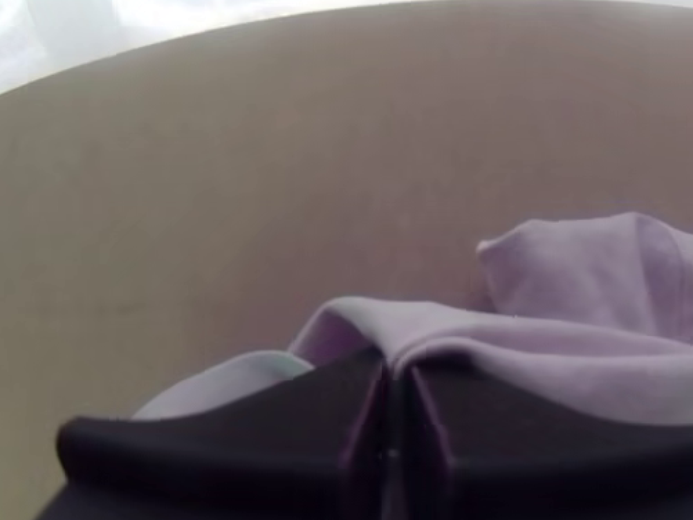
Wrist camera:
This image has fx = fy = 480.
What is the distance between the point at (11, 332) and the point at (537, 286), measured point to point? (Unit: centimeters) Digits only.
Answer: 21.5
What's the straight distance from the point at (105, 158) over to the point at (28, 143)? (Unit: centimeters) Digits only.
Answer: 5.5
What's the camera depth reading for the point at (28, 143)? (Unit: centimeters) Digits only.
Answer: 20.6
